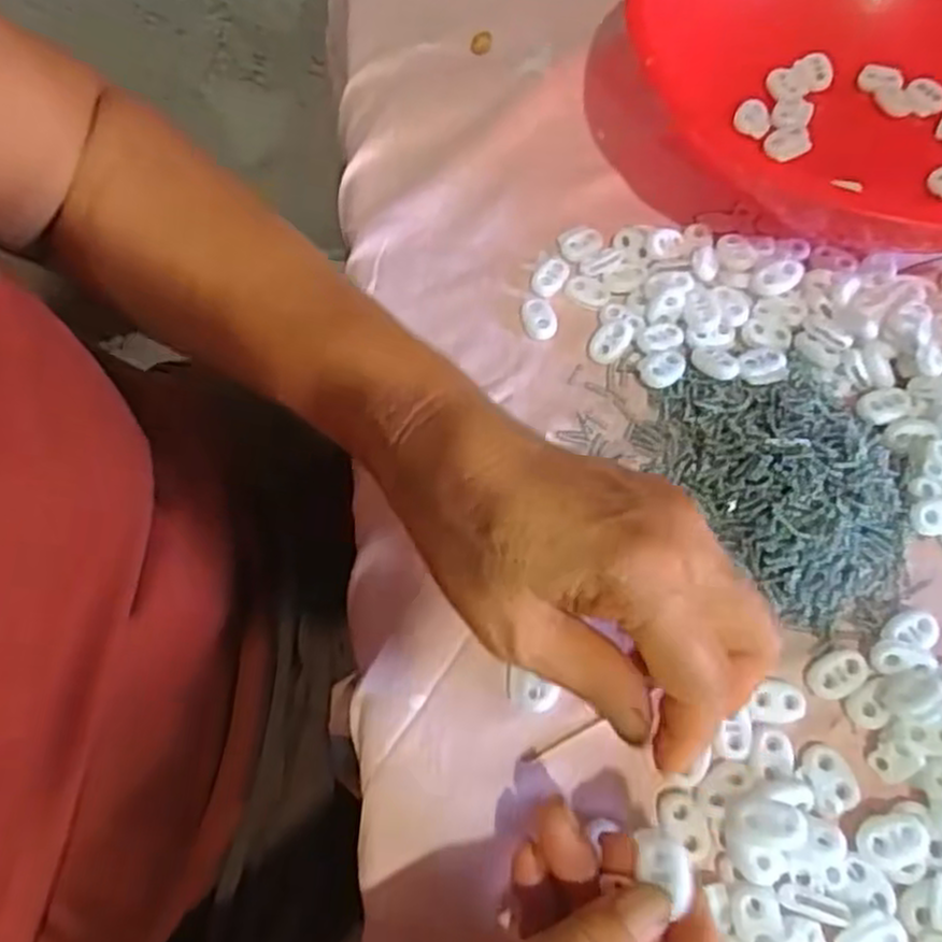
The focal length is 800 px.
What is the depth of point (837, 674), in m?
0.30
